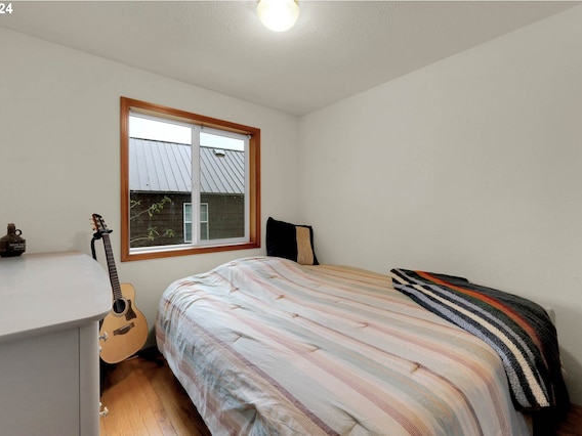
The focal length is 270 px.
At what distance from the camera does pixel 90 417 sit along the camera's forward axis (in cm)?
67

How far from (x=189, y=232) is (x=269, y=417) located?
211cm

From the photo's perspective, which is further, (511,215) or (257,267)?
(257,267)

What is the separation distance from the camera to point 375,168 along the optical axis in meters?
2.61

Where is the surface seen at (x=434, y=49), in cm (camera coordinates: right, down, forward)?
(105, -123, 197)

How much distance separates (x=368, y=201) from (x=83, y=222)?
2.38 m

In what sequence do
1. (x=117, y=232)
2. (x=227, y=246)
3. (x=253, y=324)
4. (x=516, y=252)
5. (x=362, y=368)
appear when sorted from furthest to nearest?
(x=227, y=246), (x=117, y=232), (x=516, y=252), (x=253, y=324), (x=362, y=368)

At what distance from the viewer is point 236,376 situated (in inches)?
43.0

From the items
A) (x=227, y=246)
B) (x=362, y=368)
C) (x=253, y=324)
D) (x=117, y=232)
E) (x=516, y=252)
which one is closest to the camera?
(x=362, y=368)

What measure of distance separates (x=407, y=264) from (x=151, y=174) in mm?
2435

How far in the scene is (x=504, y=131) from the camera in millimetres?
1823

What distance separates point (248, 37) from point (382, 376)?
206cm

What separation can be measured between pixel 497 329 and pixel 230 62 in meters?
2.43

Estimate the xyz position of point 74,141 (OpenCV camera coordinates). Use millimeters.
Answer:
(-1555, -548, 1975)

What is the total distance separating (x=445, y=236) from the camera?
2140 mm

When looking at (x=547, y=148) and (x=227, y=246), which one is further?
(x=227, y=246)

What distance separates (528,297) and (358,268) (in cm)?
131

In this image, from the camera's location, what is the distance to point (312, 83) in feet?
8.19

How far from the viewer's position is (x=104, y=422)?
4.97ft

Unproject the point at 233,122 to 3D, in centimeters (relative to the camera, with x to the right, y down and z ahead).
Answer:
(-59, -98, 279)

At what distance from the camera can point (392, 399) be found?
839 mm

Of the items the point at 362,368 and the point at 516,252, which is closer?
the point at 362,368

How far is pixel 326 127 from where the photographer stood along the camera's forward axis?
3.07 meters
